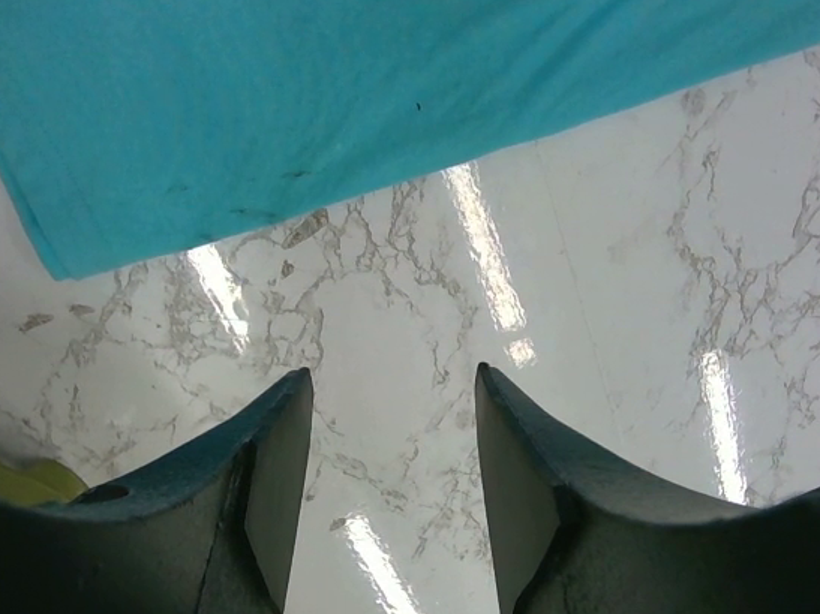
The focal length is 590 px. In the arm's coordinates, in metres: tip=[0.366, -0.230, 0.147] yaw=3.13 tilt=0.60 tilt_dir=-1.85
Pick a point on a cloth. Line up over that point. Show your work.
Cloth: at (167, 98)
Where the gripper would land: (342, 261)
Error right in the image ~ -0.069 m
Error up in the image ~ 0.072 m
Image right, in the arm's axes = (cos(yaw), sin(yaw)) = (cos(3.13), sin(3.13)) = (-1.000, 0.012)
Image up, in the arm's axes = (-sin(yaw), cos(yaw)) = (-0.012, -1.000)
Move = error right * image right + error up * image up = -0.069 * (-1.000, 0.012) + 0.072 * (-0.012, -1.000) = (0.068, -0.073) m
Goal = tip + move = (0.366, -0.230) + (0.068, -0.073) = (0.434, -0.303) m
Length of the move = sqrt(0.068**2 + (-0.073)**2) = 0.100 m
Lined up already (within 0.02 m)? 0.100 >= 0.02, so no
